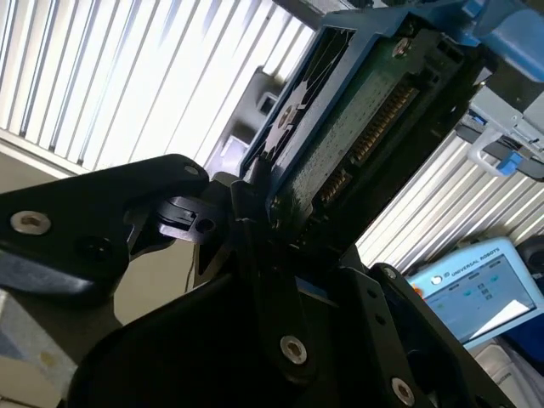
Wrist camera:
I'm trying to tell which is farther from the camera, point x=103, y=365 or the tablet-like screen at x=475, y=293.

tablet-like screen at x=475, y=293

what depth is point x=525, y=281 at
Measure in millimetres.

560

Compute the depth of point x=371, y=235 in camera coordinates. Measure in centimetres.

54.6

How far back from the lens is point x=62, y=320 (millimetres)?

62

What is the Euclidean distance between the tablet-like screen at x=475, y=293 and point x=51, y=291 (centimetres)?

65.1

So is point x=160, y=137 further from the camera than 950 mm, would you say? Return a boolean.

false

